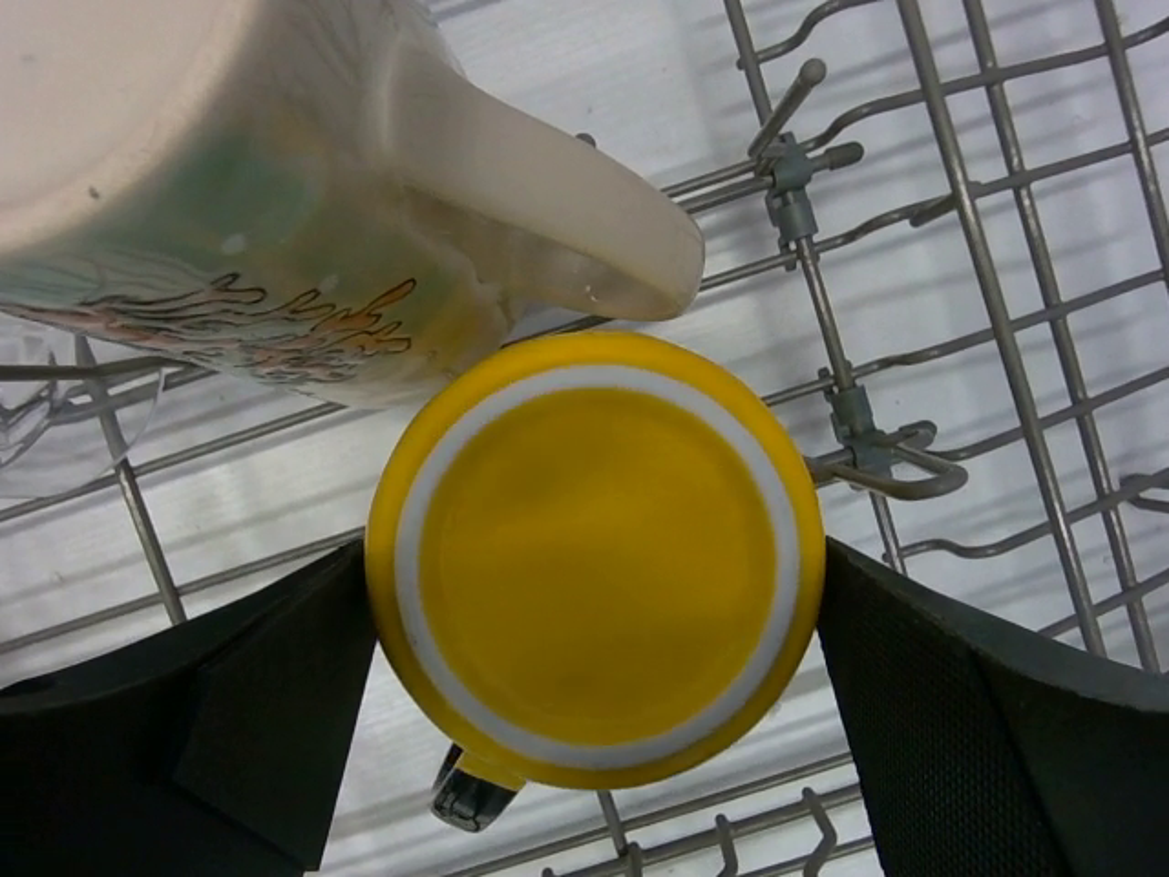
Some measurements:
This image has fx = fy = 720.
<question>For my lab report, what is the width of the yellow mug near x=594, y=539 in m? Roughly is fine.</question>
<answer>0.08 metres</answer>
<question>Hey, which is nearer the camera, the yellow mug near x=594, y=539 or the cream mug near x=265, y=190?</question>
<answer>The cream mug.</answer>
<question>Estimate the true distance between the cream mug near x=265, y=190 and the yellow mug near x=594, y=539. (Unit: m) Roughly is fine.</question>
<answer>It comes to 0.07 metres.</answer>
